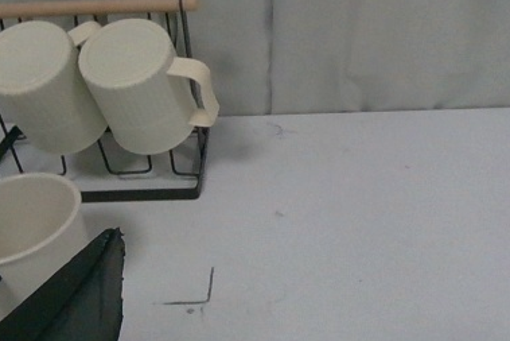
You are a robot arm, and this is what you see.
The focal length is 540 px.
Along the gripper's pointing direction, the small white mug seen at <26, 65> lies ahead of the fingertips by 30.2 cm.
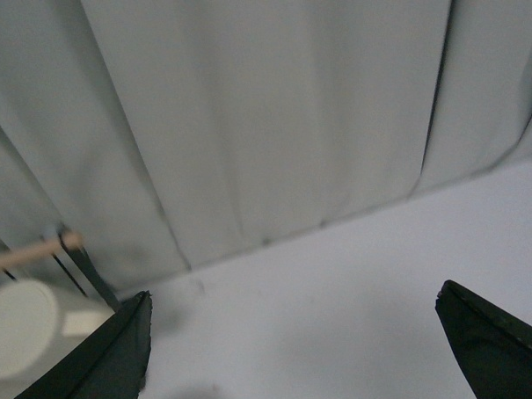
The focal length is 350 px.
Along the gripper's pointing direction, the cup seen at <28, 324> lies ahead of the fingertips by 12.0 cm.
